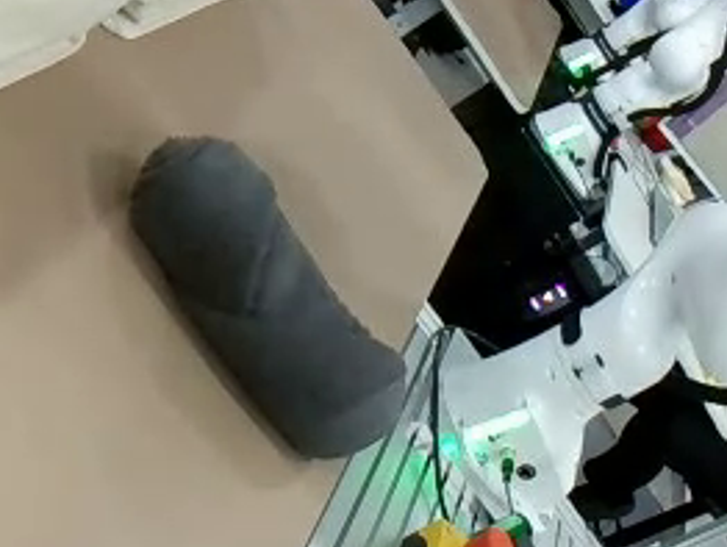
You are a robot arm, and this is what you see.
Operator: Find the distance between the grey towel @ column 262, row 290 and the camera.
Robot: about 21.9 in
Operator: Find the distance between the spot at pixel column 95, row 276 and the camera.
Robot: about 21.0 in
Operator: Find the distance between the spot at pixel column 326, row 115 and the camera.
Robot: about 35.0 in
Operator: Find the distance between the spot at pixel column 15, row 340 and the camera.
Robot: about 18.1 in
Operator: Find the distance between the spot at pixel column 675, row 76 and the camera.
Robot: about 74.7 in
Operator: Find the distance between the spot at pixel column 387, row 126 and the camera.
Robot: about 39.4 in
